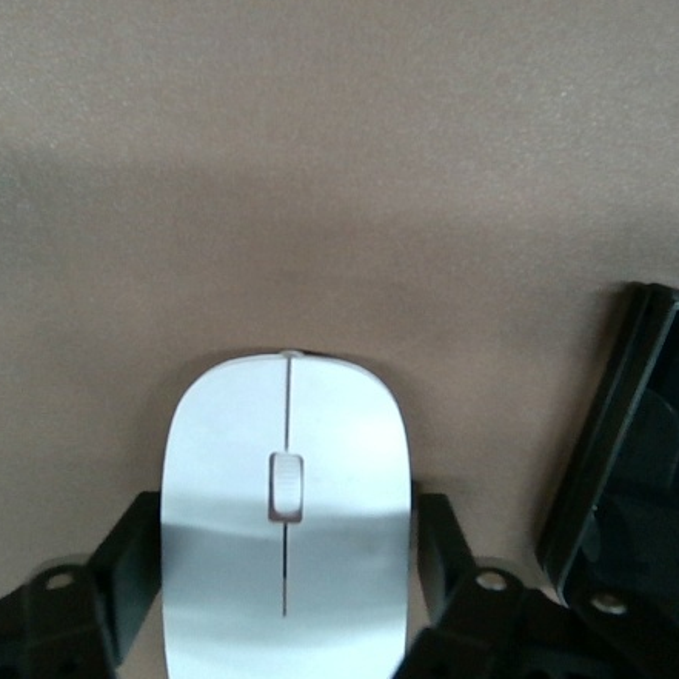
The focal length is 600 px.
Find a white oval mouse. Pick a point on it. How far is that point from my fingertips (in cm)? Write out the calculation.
Where the fingertips would meet: at (292, 541), depth ≈ 16.4 cm
White oval mouse: at (285, 485), depth ≈ 13.1 cm
Ahead = object depth - fingertip depth = 13.1 - 16.4 = -3.3 cm
Right of the fingertips ≈ 0.1 cm
Down from the fingertips ≈ -2.5 cm
Total distance = √(ahead² + right² + down²) = √((-3.3)² + 0.1² + (-2.5)²) = 4.1 cm
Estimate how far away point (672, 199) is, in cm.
13.9
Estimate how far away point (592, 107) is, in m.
0.134
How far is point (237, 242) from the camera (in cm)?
13.9
